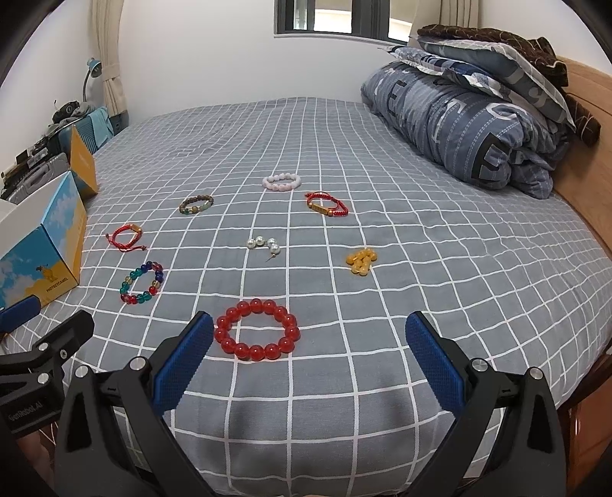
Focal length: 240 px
Estimate the camera's range to the folded dark blue quilt located at (459, 126).
Options: 42 centimetres | 21 centimetres | 11 centimetres
Answer: 42 centimetres
Estimate the camera's range to the spot at pixel (290, 169).
Options: 32 centimetres | 49 centimetres
Answer: 49 centimetres
Estimate the camera's range to the spot at pixel (432, 260).
Options: 51 centimetres | 14 centimetres | 27 centimetres
Answer: 27 centimetres
Estimate the camera's range to the spot at pixel (137, 386).
Options: 10 centimetres | 5 centimetres | 7 centimetres | 14 centimetres
Answer: 5 centimetres
Estimate the camera's range to the spot at pixel (202, 282).
Options: 8 centimetres | 41 centimetres | 14 centimetres | 24 centimetres
Answer: 24 centimetres
Estimate the camera's range to the spot at pixel (389, 219).
Options: 70 centimetres | 16 centimetres | 147 centimetres | 34 centimetres
Answer: 34 centimetres
